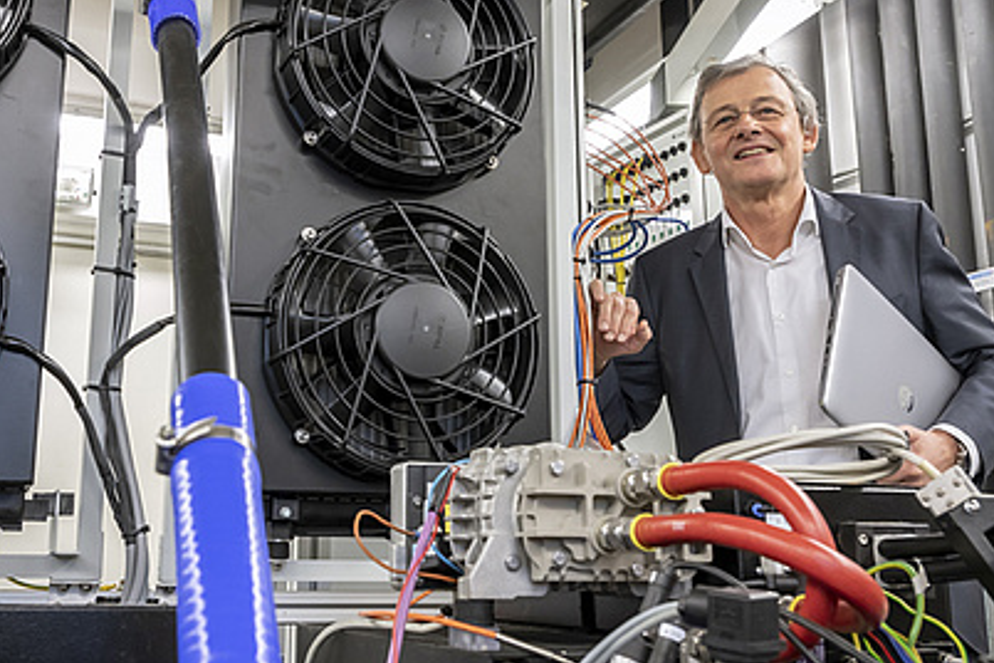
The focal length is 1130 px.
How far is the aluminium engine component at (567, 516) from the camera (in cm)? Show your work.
Endpoints: (446, 531), (699, 499)
Physical size ≈ 19.5 cm
Size in pixels = √((699 − 446)² + (531 − 499)²) = 255 px
Distance = focal length × physical size / size in pixels = 1130 × 19.5 / 255 = 86.4 cm
